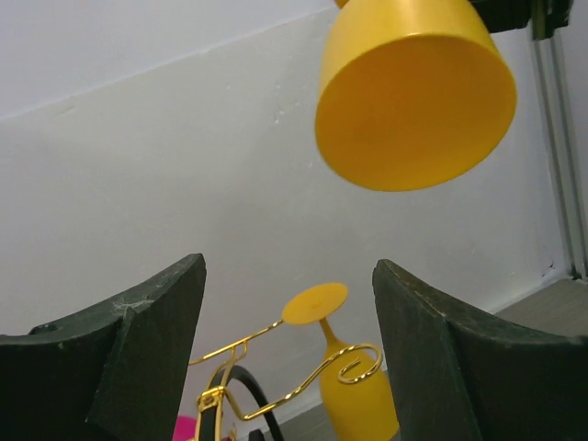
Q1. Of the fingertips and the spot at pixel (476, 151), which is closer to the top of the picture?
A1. the spot at pixel (476, 151)

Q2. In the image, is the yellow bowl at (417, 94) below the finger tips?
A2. no

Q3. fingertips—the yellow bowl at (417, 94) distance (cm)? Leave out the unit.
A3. 8.5

